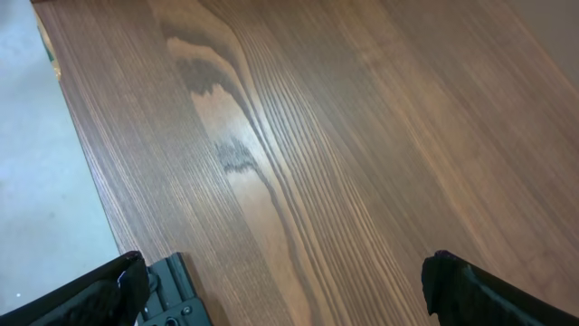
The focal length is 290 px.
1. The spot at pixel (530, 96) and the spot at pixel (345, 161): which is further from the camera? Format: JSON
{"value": "spot at pixel (530, 96)"}
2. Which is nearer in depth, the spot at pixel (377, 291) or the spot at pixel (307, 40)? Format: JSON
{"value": "spot at pixel (377, 291)"}
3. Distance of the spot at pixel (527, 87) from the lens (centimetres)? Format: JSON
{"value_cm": 52.9}
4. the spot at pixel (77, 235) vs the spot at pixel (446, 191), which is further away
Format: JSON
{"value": "spot at pixel (446, 191)"}
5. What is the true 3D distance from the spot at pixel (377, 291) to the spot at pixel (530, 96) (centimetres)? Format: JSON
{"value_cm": 45.6}
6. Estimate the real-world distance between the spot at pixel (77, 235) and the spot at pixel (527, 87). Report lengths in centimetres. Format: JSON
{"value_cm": 73.6}
